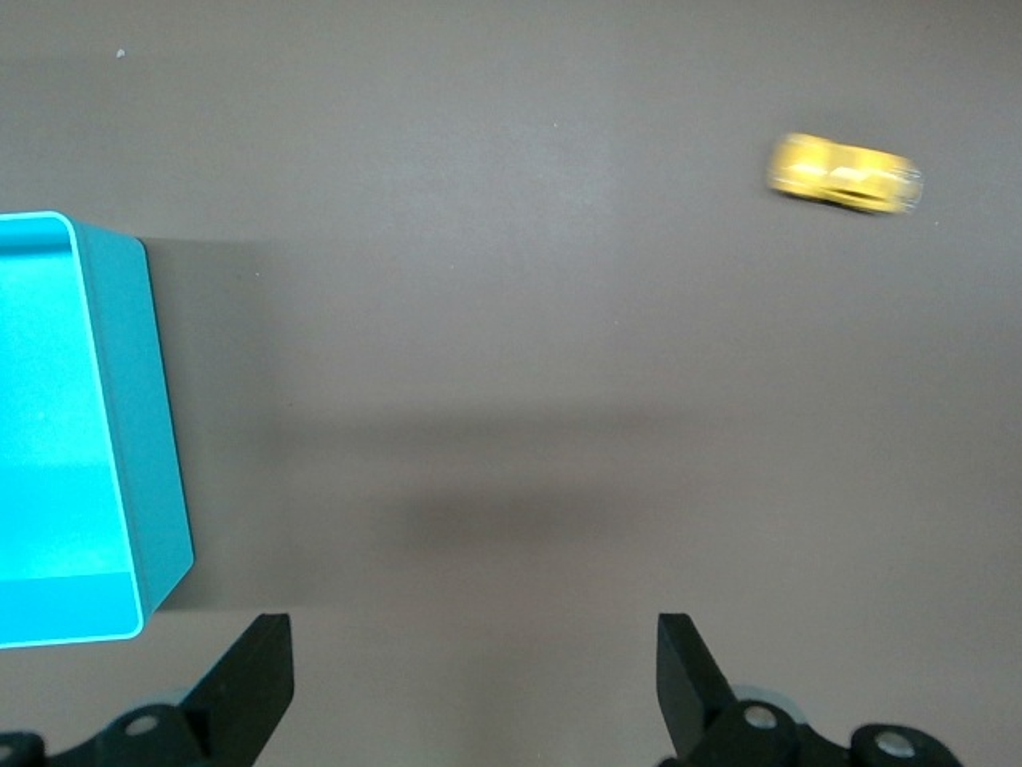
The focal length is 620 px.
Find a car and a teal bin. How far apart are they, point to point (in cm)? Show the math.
Car: at (818, 168), depth ≈ 52.2 cm
Teal bin: at (93, 523), depth ≈ 57.2 cm
Difference across the image ≈ 72.2 cm
Depth difference = 57.2 - 52.2 = 5.0 cm
Distance = √(difference across the image² + depth difference²) = √(72.2² + 5.0²) = 72.4 cm
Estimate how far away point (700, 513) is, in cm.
58.2
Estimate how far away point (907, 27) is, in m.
0.51
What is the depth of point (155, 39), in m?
0.50
